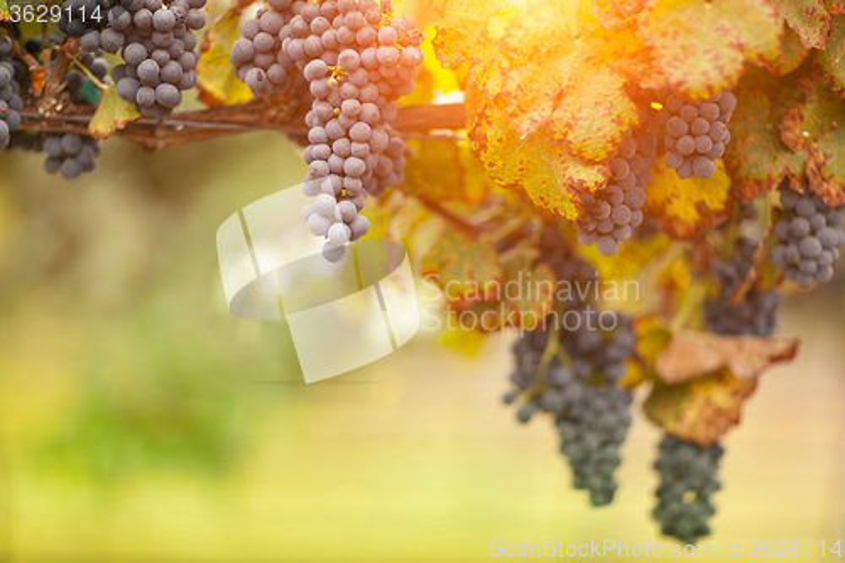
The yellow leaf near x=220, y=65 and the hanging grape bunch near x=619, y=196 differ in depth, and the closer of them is the hanging grape bunch.
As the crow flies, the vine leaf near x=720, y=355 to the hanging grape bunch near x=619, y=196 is 225mm.
